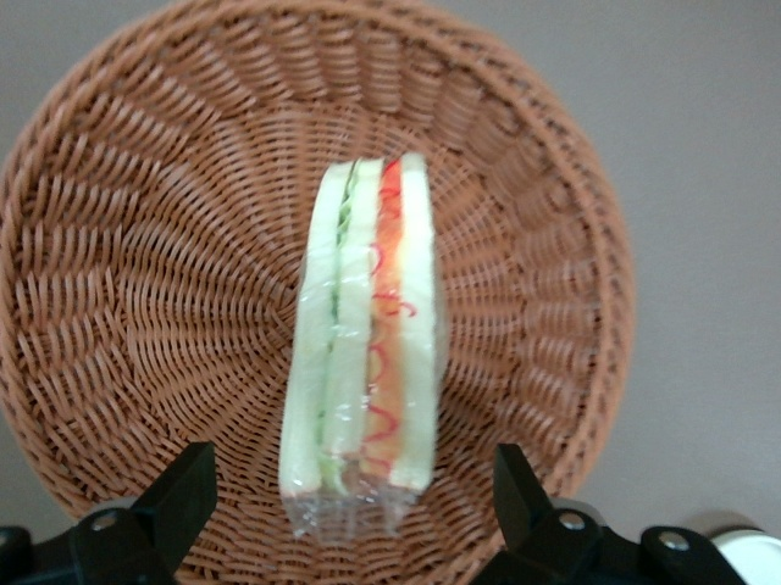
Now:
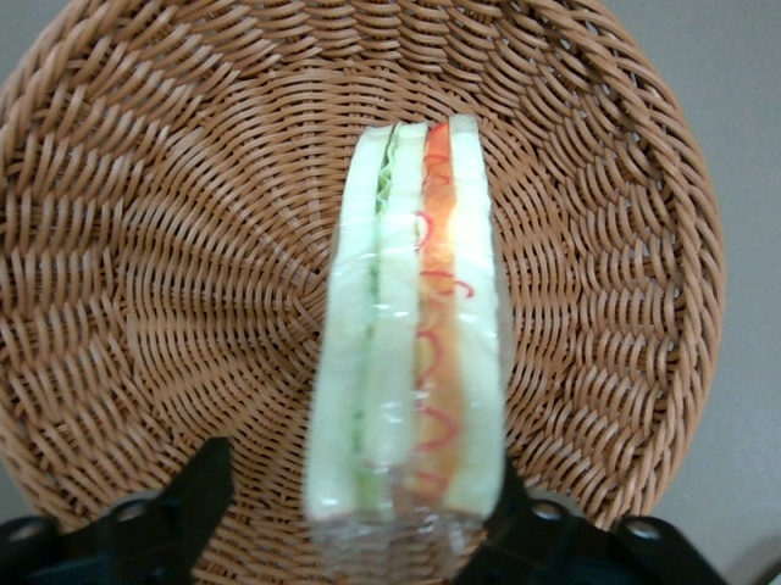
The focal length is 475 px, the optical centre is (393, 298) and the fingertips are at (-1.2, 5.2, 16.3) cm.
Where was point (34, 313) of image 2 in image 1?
[47, 327]
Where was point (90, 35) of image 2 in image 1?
[92, 94]
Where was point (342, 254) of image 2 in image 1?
[308, 281]
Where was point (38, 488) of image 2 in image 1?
[54, 476]
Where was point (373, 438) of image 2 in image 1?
[330, 433]
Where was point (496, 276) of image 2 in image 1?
[434, 297]
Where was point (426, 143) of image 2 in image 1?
[381, 178]
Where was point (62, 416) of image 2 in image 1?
[73, 415]
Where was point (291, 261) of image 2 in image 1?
[268, 278]
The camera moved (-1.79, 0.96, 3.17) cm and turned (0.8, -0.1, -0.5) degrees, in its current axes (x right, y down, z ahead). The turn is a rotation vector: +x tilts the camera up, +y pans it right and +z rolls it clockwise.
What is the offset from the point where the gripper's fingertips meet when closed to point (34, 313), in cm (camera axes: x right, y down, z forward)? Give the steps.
Same point in image 1: (47, 327)
Lens distortion: small
With the camera's turn undone = (47, 327) rotated by (-0.8, 0.1, 0.5) degrees = (48, 331)
Parallax in y = 331 - 313 = 18 px
Pixels from centre = 331 - 298 = 33 px
Depth = (focal length × move down - pixels from centre × move ahead) / parallax = (475 × 0.96 - 33 × 3.17) / 18 = (456 - 104.61) / 18 = 351.39 / 18 = 19.5 cm
Right of the camera ≈ -14.9 cm
Down from the camera ≈ 0.6 cm
Offset = (right, down, depth) - fingertips = (-14.9, 0.6, 19.5) - (-1.2, 5.2, 16.3) = (-13.7, -4.6, 3.2) cm
Between the fingers? no
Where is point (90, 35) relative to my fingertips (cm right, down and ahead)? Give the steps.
Same point in image 1: (92, 94)
Lens distortion: small
With the camera's turn undone = (92, 94) rotated by (-0.8, 0.1, 0.5) degrees = (97, 99)
Parallax in y = 99 - 35 = 64 px
Pixels from centre = 99 - 298 = -199 px
Depth = (focal length × move down - pixels from centre × move ahead) / parallax = (475 × 0.96 - (-199) × 3.17) / 64 = (456 - (-630.83)) / 64 = 1086.83 / 64 = 17.0 cm
Right of the camera = (x - centre x) × depth / focal length = (90 - 393) × 17.0 / 475 = -10.8 cm
Down from the camera = (y - centre y) × depth / focal length = (35 - 298) × 17.0 / 475 = -9.4 cm
Offset = (right, down, depth) - fingertips = (-10.8, -9.4, 17.0) - (-1.2, 5.2, 16.3) = (-9.6, -14.6, 0.7) cm
Between the fingers? no
